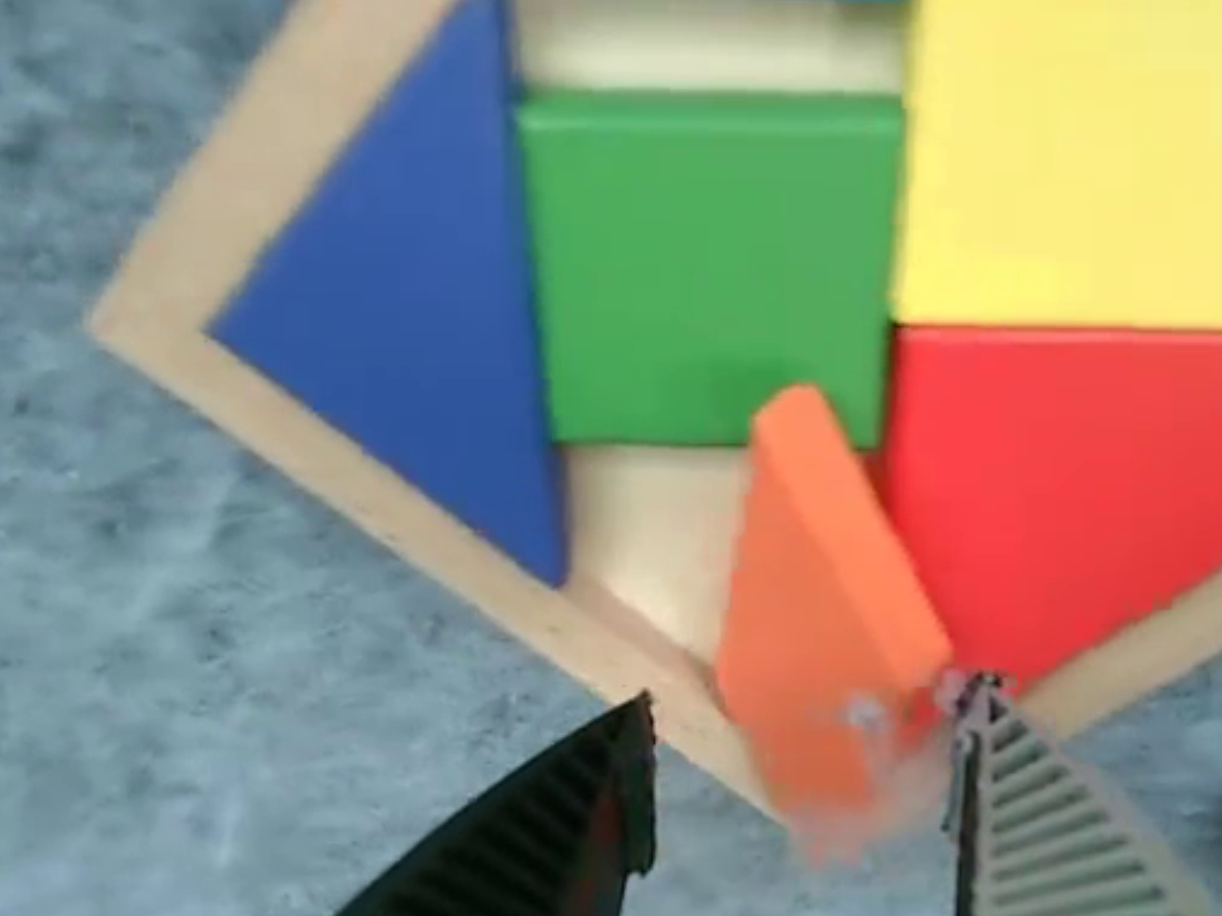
[request] Please check if the green square's width goes beyond 3.3 inches. (Y/N)
[reply] N.
[request] distance from the blue triangle located at [384, 307] to the green square located at [712, 227]? Answer in inches.
[reply] 1.4 inches.
[request] How far from the camera would you say the red triangle located at [1076, 473] is? Answer in inches.
[reply] 4.7 inches.
